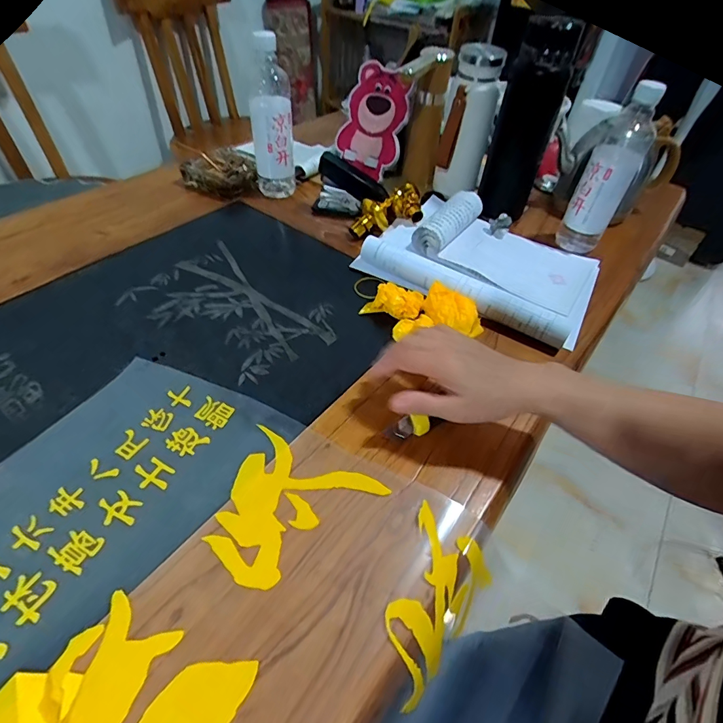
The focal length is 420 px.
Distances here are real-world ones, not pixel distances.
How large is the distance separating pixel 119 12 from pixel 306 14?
71.9 centimetres

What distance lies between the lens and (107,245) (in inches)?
23.83

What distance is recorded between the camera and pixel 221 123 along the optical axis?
1.663 metres

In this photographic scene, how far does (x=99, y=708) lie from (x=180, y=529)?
0.115 m

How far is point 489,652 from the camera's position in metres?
0.396

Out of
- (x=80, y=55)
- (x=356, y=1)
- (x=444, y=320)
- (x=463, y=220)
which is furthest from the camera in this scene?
(x=356, y=1)

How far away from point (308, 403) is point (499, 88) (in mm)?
585

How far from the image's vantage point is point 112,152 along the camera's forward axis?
4.744 feet

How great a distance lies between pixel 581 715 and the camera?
0.344 meters

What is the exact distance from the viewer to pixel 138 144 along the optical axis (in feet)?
4.924

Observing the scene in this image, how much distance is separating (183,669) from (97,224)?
2.006 feet

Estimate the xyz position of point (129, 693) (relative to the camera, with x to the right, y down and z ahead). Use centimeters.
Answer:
(-15.0, 21.5, 26.9)

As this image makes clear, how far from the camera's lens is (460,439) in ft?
1.341

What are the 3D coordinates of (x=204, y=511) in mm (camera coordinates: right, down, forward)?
(-133, 127, 353)

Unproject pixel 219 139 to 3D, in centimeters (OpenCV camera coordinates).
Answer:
(-57.4, -89.6, 168.1)

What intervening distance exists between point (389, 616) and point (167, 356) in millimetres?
354

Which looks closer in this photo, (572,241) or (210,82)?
(572,241)

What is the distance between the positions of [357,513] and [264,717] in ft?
0.473

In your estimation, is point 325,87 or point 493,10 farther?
point 325,87

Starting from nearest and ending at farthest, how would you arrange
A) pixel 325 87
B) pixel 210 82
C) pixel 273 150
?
pixel 273 150 < pixel 210 82 < pixel 325 87

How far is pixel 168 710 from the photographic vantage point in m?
0.266

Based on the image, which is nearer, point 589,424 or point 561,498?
point 589,424

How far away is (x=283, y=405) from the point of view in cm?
43.0
